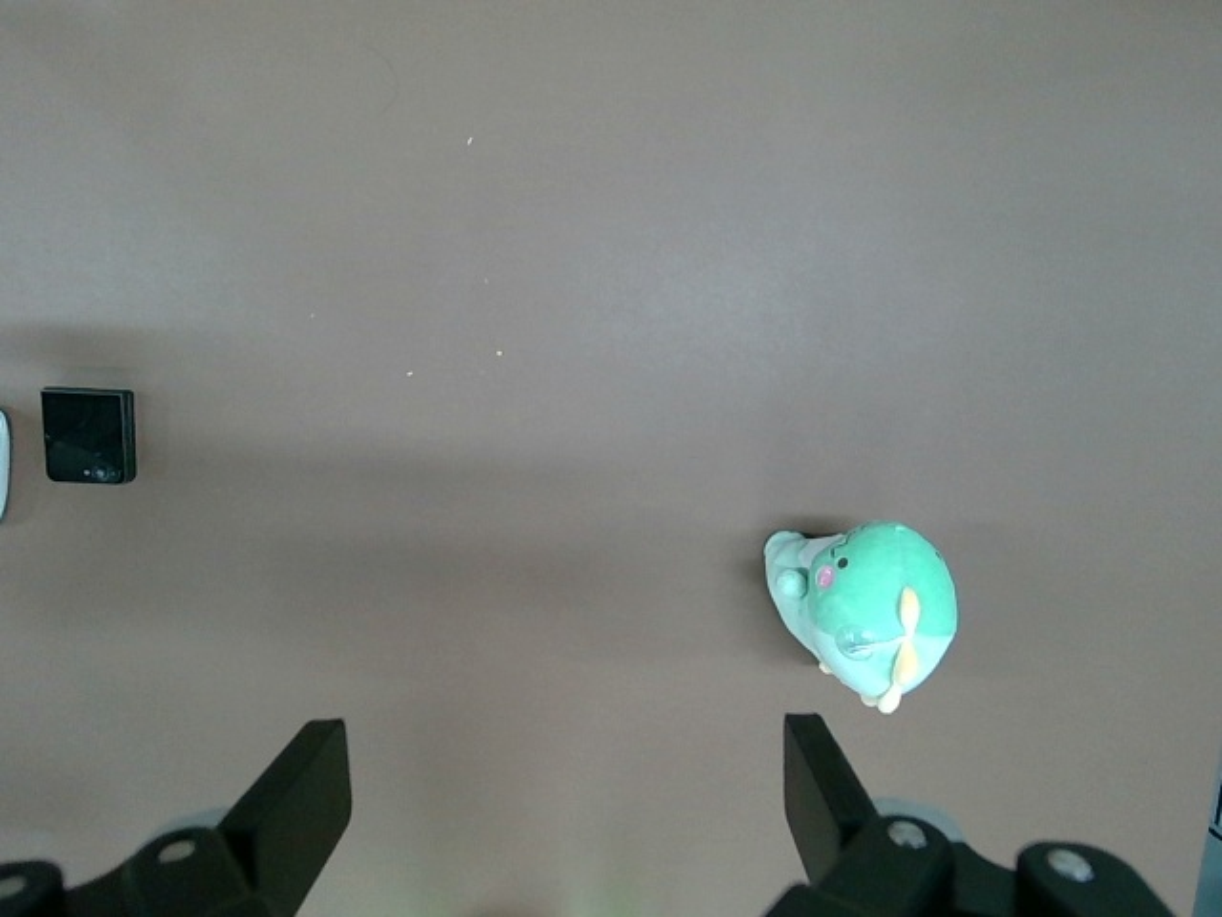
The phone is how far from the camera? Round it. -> 65 centimetres
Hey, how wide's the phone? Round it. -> 8 centimetres
